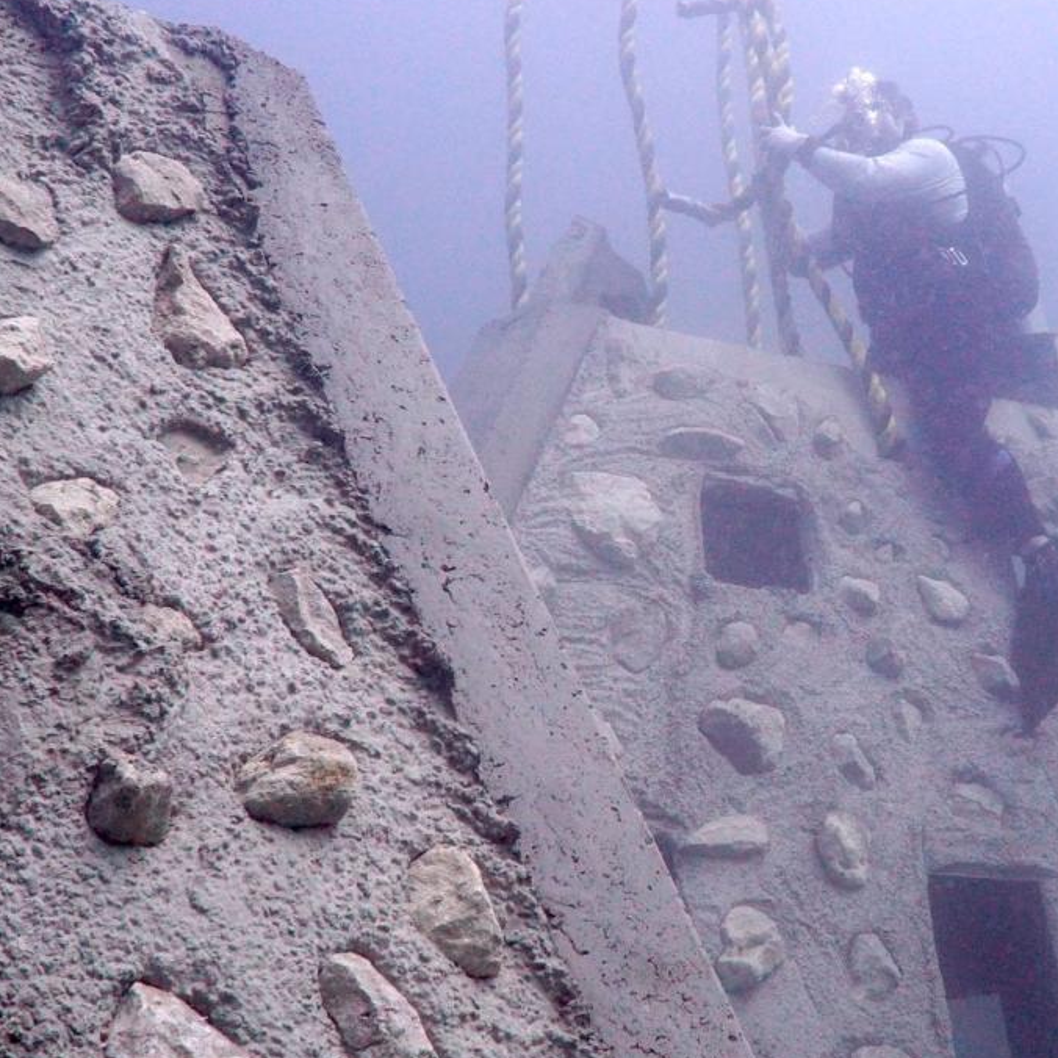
**Question:** Which is at a greater distance from the camera, the scuba diver or the diver's black fin?
a) the diver's black fin
b) the scuba diver
**Answer:** b) the scuba diver

**Question:** How far apart, point to point, are the scuba diver at [942, 334] and the diver's black fin at [1044, 631]?
a) 1.0 meters
b) 1.6 meters
**Answer:** a) 1.0 meters

